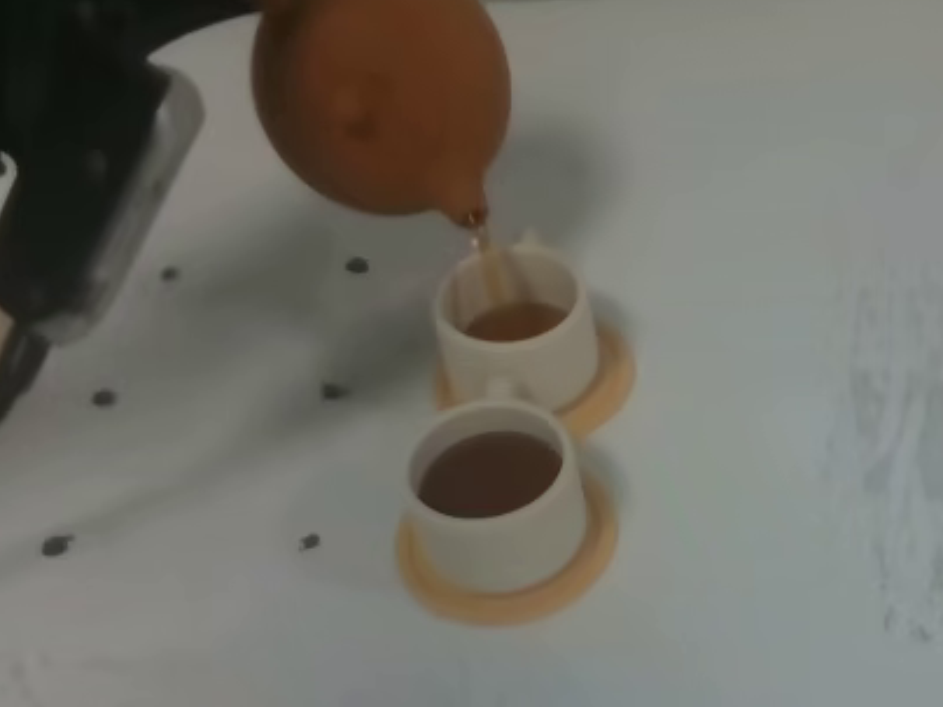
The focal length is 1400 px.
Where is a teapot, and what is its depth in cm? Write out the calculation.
Pixel: (383, 85)
Edge pixels: (253, 94), (510, 94)
Size in the image = 510 − 253 = 257 px
Actual size ≈ 7.3 cm
Distance = focal length × actual size ÷ size in the image = 1400 × 7.3 ÷ 257 = 39.8 cm
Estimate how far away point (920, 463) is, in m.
0.476
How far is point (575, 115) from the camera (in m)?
0.631
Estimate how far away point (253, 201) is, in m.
0.610
